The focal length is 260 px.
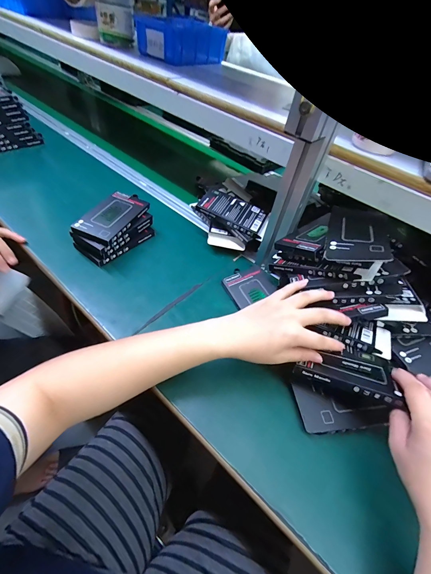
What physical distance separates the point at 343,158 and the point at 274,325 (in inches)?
10.22

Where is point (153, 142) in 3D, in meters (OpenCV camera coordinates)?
(-0.306, -0.720, 1.308)

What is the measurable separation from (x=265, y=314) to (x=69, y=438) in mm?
879

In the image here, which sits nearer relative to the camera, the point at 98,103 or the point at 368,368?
the point at 368,368

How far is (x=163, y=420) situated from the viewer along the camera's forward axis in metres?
0.728

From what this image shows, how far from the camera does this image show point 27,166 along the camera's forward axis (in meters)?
0.754

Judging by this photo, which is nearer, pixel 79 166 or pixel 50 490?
pixel 50 490

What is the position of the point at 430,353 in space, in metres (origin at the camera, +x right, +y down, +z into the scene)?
(0.305, 0.094, 0.374)

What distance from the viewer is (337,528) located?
0.939ft

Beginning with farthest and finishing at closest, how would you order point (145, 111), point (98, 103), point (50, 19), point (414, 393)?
1. point (98, 103)
2. point (145, 111)
3. point (50, 19)
4. point (414, 393)

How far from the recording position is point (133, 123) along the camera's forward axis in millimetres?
1222

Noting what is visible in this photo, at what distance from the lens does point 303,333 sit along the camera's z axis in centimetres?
31.5

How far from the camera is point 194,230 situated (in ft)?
1.969

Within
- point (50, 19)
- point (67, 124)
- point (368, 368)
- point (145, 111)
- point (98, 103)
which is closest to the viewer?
point (368, 368)

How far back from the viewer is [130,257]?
0.502 meters

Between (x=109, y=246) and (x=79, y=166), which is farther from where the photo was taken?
(x=79, y=166)

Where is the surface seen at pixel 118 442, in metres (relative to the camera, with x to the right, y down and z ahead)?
(-0.180, 0.288, 0.489)

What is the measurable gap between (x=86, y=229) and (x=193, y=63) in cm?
46.4

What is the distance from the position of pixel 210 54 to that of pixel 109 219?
49.1 centimetres

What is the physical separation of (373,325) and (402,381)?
10.1 cm

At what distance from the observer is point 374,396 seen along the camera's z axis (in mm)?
307

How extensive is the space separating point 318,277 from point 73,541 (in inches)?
20.47

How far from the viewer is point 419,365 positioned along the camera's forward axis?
0.366 m
